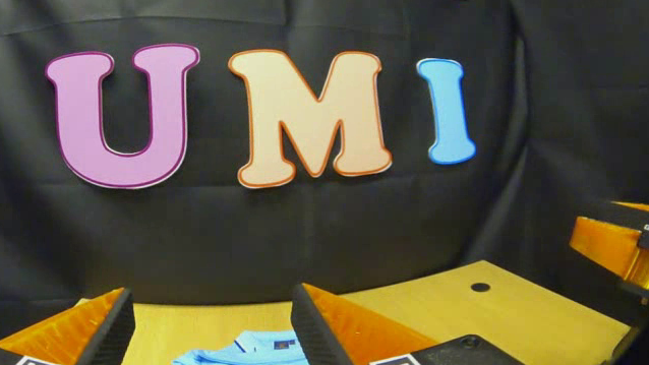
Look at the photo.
Input: How much more distant than point (47,333) is the black cloth wall seen at (226,229)? Answer in a sentence.
Output: Measured from the camera, the black cloth wall seen at (226,229) sits behind point (47,333) by 544 millimetres.
Input: How big is the depth gap between point (478,128) and point (67,28)? Answer in a sentence.
Output: The camera's distance to point (478,128) is greater than its distance to point (67,28) by 366 millimetres.
Input: Give me the range from the camera to point (12,259). Tell me briefly.
Output: In camera coordinates, point (12,259) has a depth of 433 millimetres.
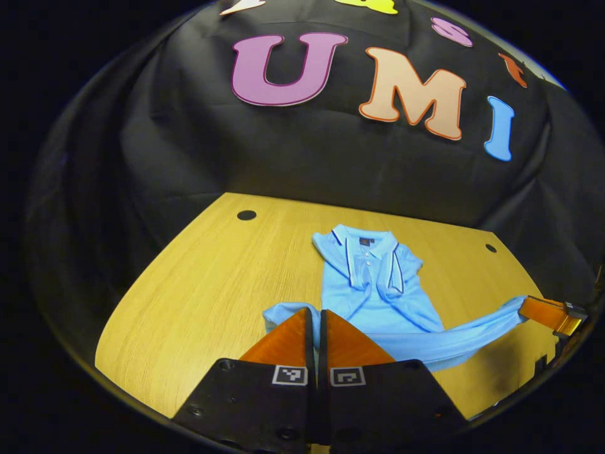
Input: How much more distant than the wooden table seen at (201,302) is the collar seen at (365,247)? Answer in a sentence.
Output: Measured from the camera, the collar seen at (365,247) sits behind the wooden table seen at (201,302) by 148 millimetres.
Input: Give me the range from the camera to the blue shirt seen at (372,286). Answer in a sentence.
Output: In camera coordinates, the blue shirt seen at (372,286) has a depth of 333 millimetres.
